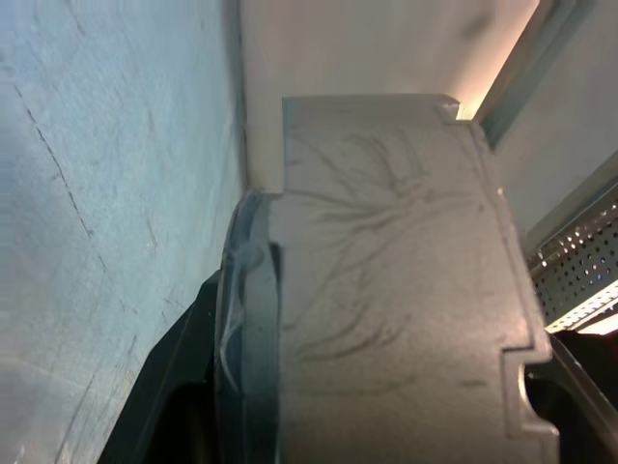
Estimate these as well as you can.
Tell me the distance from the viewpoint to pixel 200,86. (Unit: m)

0.342 m

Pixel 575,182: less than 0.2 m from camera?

No

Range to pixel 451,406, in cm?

5.7 cm

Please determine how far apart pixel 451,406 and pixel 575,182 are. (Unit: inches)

27.1 in

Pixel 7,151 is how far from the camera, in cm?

11.4 cm

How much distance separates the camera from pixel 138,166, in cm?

21.4 cm

